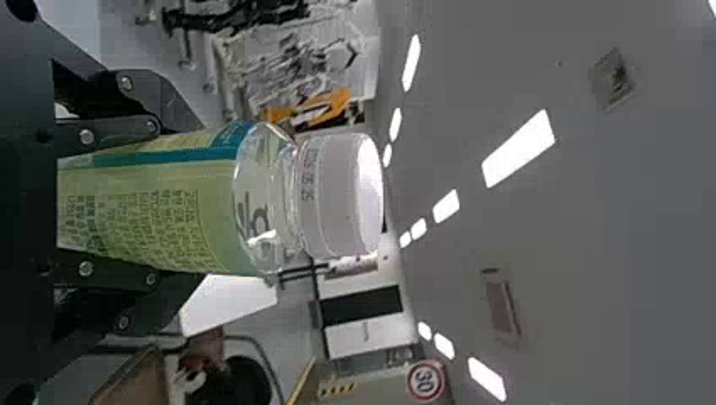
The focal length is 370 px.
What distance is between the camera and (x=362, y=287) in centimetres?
801.2

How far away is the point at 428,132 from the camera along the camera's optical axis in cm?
541.6

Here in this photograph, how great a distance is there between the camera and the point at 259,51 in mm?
4901

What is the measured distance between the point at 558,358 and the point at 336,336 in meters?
5.463

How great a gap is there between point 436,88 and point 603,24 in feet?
9.374

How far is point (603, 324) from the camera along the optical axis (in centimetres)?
236.4

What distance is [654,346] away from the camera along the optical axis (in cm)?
198.9

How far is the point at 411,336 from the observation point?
25.742ft

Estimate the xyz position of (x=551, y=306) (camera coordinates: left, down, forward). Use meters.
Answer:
(-1.516, 0.849, 2.932)

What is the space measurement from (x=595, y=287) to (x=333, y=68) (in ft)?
11.293

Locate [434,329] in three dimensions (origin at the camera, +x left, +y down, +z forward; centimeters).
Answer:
(-132.0, 237.5, 672.6)

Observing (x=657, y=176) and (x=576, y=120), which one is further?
(x=576, y=120)

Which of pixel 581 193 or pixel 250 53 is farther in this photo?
pixel 250 53

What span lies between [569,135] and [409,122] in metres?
4.021

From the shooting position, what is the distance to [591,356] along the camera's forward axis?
8.308 ft

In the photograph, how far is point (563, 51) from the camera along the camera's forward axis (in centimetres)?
231.7

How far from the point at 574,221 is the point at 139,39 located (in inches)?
128.34

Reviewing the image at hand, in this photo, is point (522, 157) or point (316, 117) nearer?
point (522, 157)

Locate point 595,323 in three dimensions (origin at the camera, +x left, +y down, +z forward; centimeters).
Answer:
(-155.5, 82.0, 243.3)

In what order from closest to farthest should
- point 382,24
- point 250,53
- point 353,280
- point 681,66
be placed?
point 681,66 < point 250,53 < point 382,24 < point 353,280

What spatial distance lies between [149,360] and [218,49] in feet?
12.840

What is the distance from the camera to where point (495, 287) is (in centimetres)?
391.8

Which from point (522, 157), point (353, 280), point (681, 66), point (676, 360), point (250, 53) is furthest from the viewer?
point (353, 280)
